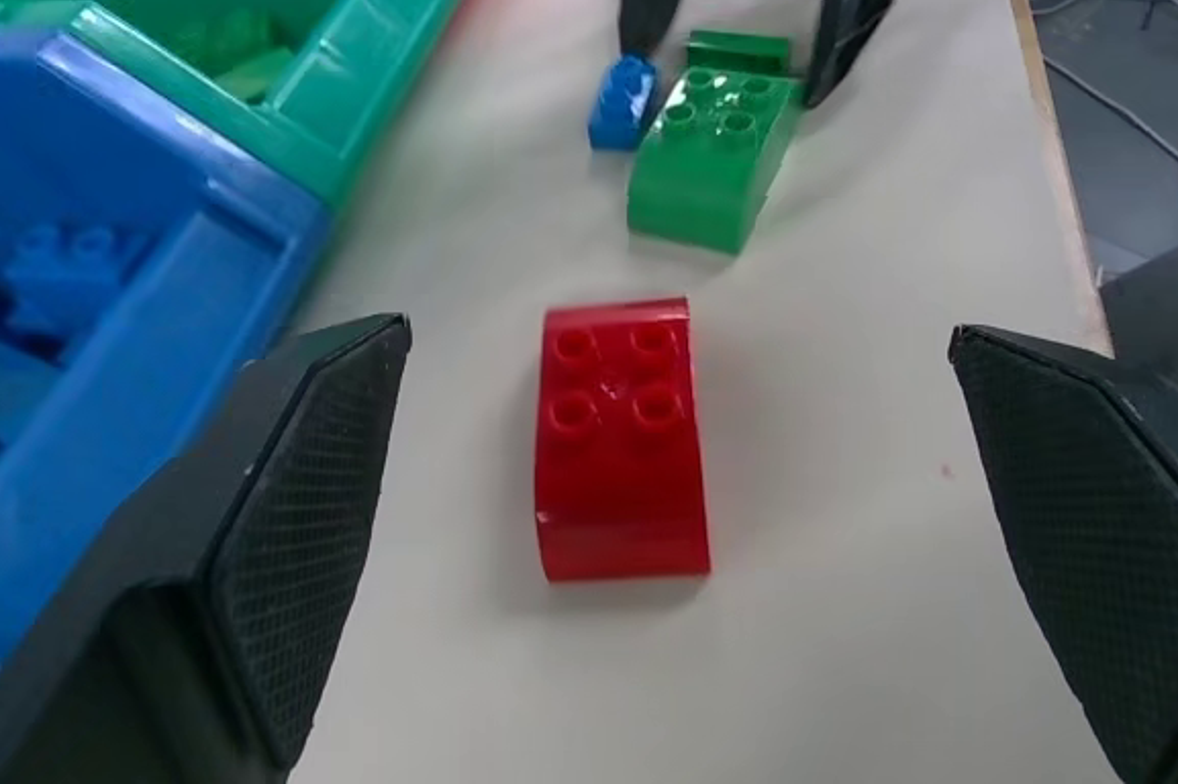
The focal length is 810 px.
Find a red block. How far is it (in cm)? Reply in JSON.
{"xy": [617, 456], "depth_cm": 15.1}
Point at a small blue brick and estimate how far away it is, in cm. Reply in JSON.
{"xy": [621, 111], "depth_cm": 23.8}
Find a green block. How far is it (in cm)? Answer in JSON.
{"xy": [713, 150], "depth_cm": 20.8}
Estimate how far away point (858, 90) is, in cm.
24.9
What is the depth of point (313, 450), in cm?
7.2
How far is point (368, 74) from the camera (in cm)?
22.3
